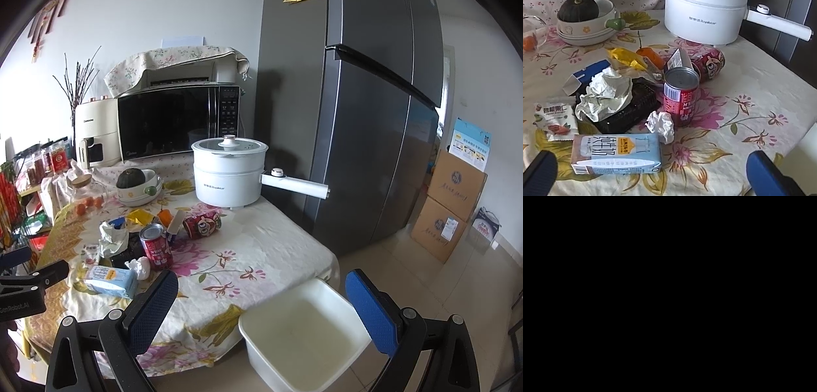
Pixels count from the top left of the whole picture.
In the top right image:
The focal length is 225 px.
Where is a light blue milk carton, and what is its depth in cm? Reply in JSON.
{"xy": [617, 154], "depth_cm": 27.7}
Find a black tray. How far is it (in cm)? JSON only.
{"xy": [633, 108], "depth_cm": 35.0}
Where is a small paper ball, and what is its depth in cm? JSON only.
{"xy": [661, 125], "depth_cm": 31.5}
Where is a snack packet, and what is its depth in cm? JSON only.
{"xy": [554, 118], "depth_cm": 34.4}
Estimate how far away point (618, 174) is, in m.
0.292
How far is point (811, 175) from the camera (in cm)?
45.8
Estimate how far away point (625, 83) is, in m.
0.332
